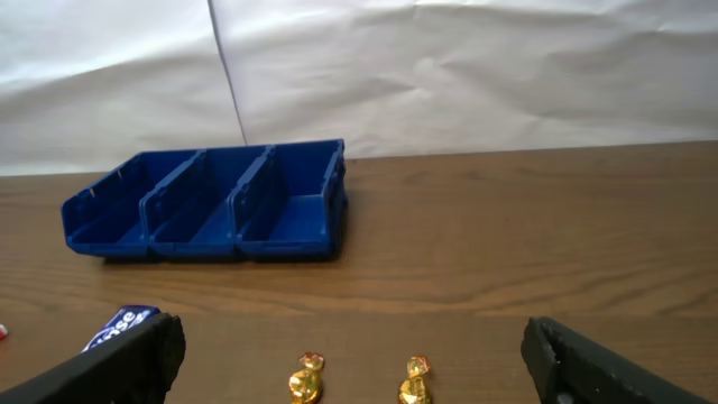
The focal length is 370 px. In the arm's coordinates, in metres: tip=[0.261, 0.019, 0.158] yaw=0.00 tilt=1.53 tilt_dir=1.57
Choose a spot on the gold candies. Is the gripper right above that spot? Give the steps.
Gold candies: pixel (305, 377)
Going straight down, the gripper lands: below the picture
Error right in the picture ≈ -0.056 m
Error up in the picture ≈ 0.093 m
Picture right, in the arm's axes = (cos(yaw), sin(yaw)) = (cos(0.00), sin(0.00)) = (1.000, 0.000)
Picture up, in the arm's axes = (-sin(yaw), cos(yaw)) = (0.000, 1.000)
Move = error right × picture right + error up × picture up = -0.056 × (1.000, 0.000) + 0.093 × (0.000, 1.000) = (-0.056, 0.093) m
Target = tip + move = (0.261, 0.019) + (-0.056, 0.093) = (0.205, 0.112) m
Length of the move = √((-0.056)² + 0.093²) = 0.109 m
Lined up (within 0.02 m)? 0.109 ≥ 0.02, so no
